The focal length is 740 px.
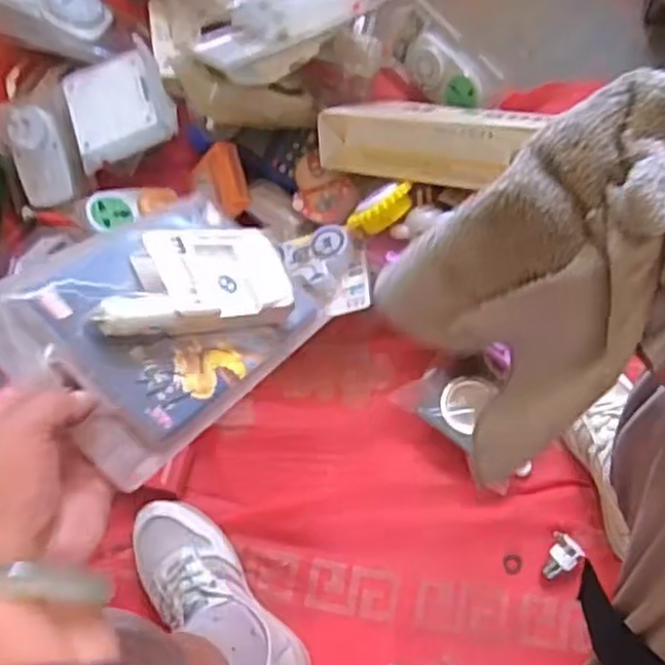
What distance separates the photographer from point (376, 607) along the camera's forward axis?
2.512ft

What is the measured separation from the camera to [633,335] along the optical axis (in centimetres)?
31.7

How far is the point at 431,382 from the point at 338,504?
16.8 centimetres

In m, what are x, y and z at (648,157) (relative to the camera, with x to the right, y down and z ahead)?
(0.126, -0.069, 0.293)

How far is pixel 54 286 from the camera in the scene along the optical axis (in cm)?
44.1

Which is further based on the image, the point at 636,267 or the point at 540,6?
the point at 540,6

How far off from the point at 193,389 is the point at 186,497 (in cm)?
38.4

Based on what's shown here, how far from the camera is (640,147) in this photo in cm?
30.2

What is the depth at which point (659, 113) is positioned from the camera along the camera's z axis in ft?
0.994

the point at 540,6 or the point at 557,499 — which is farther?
the point at 540,6

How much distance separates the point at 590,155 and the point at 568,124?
0.015 metres

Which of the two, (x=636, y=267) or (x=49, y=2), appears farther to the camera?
(x=49, y=2)

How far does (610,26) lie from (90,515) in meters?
0.886

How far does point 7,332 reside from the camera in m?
0.419

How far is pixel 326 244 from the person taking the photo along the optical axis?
2.631 ft

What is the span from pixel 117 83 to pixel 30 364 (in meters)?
0.535

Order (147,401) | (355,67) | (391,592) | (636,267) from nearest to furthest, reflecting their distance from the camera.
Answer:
(636,267)
(147,401)
(391,592)
(355,67)

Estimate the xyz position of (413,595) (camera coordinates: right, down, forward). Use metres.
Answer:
(0.087, 0.285, 0.767)

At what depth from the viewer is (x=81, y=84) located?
0.887 metres

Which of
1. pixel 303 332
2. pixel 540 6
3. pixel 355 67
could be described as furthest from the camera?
pixel 540 6

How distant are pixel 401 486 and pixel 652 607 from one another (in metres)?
0.445

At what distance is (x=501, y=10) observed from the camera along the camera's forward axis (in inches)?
39.09

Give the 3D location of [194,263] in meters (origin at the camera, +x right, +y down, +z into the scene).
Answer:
(-0.079, -0.038, 0.478)
